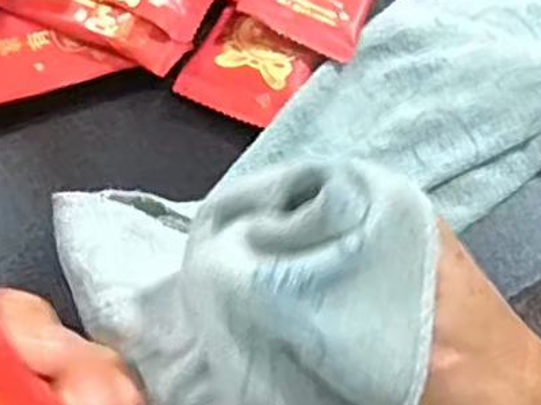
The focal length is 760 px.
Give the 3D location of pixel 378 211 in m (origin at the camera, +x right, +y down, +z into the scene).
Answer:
(0.029, 0.002, 0.205)

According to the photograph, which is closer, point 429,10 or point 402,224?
point 402,224

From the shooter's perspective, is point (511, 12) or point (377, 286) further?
point (511, 12)

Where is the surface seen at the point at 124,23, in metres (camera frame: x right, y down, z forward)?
(-0.057, -0.070, 0.298)

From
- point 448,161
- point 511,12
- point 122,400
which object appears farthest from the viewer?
point 511,12

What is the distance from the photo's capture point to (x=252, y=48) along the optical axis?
0.997 feet

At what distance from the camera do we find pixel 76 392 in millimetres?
198

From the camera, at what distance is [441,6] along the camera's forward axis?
1.044 ft

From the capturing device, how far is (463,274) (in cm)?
22.0

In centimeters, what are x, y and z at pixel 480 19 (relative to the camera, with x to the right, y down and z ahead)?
(9.1, -7.9, 32.0)

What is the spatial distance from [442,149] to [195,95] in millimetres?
98

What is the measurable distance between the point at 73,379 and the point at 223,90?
0.137m

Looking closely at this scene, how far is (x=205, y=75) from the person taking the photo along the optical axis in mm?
300

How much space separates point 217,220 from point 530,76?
153 mm

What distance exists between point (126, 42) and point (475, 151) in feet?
0.465

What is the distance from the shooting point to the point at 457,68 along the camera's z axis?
0.301m

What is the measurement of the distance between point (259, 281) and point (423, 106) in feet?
0.436

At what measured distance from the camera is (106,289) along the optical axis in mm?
238

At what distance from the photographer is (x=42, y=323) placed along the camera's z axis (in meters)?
0.206

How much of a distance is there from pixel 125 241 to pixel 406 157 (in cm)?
10.9

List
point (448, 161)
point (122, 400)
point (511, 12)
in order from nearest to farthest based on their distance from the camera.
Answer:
1. point (122, 400)
2. point (448, 161)
3. point (511, 12)

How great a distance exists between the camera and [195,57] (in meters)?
0.303

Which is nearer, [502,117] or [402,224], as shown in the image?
[402,224]
